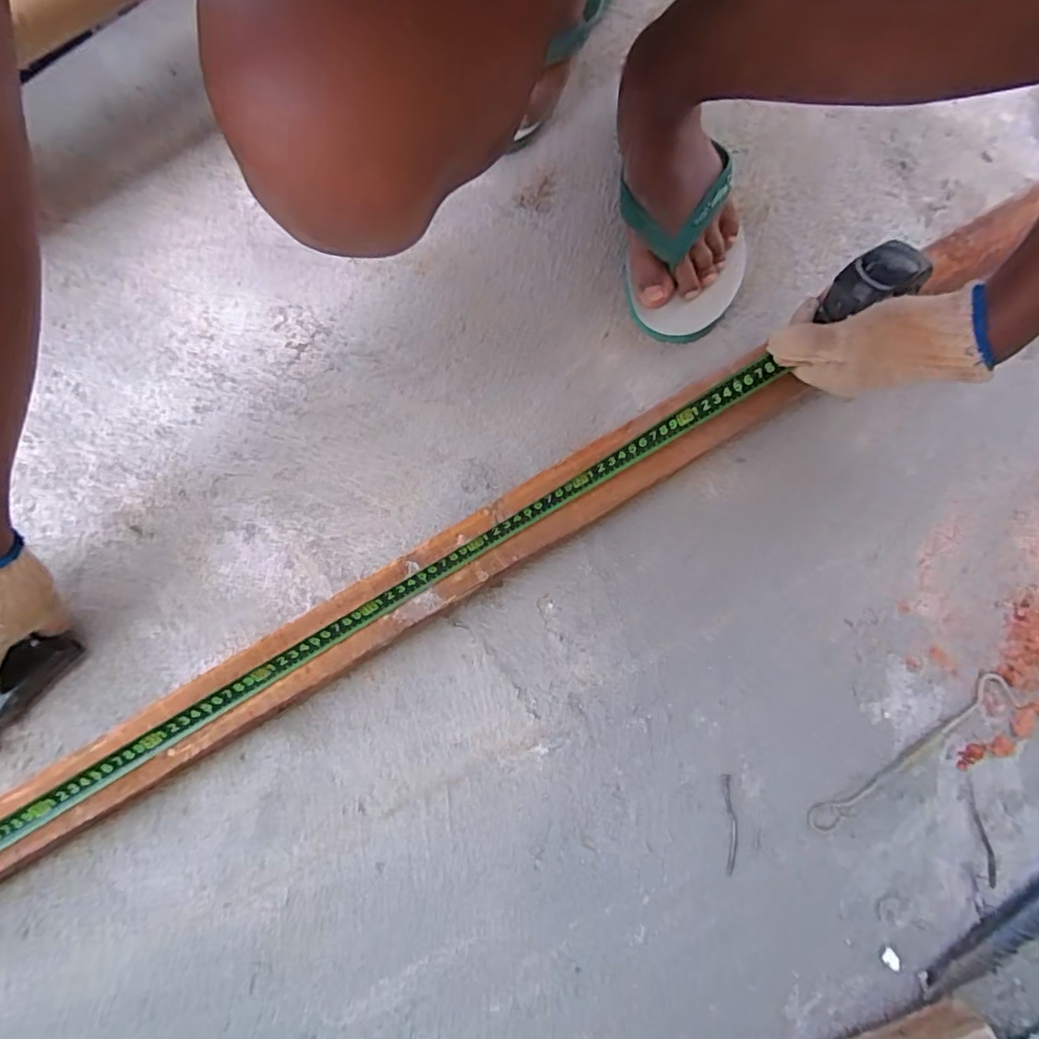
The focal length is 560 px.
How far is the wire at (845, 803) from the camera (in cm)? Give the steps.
Endpoints: (806, 817), (1010, 684)
Actual span ≈ 19.5 cm
Span in the image = sqrt((1010 - 806)^2 + (817 - 684)^2) = 244 px
Depth = focal length * actual span / span in the image = 560 * 19.5 / 244 = 44.8 cm
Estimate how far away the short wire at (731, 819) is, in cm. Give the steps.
Endpoints: (728, 773), (732, 875)
Actual span ≈ 8.1 cm
Span in the image = sqrt((732 - 728)^2 + (875 - 773)^2) = 102 px
Depth = focal length * actual span / span in the image = 560 * 8.1 / 102 = 44.5 cm
